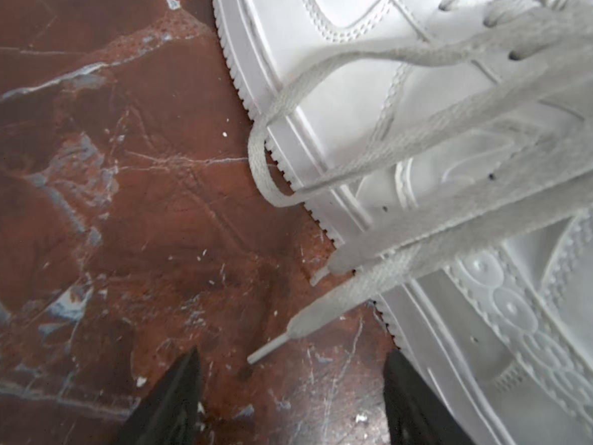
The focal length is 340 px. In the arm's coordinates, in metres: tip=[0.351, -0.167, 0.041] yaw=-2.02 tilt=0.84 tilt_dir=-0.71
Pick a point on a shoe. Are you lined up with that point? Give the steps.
Shoe: pixel (519, 140)
Spot straight below the gripper: (263, 358)
Gap right in the picture ≈ 0.048 m
Gap up in the picture ≈ 0.053 m
Picture right, in the arm's axes = (cos(yaw), sin(yaw)) = (cos(-2.02), sin(-2.02)) = (-0.434, -0.901)
Picture up, in the arm's axes = (-sin(yaw), cos(yaw)) = (0.901, -0.434)
Move = gap right * picture right + gap up * picture up = 0.048 * (-0.434, -0.901) + 0.053 * (0.901, -0.434) = (0.027, -0.066) m
New position = tip + move = (0.351, -0.167) + (0.027, -0.066) = (0.378, -0.233) m
Distance to move = sqrt(0.027^2 + (-0.066)^2) = 0.071 m
Lined up (within 0.02 m)? 0.071 >= 0.02, so no
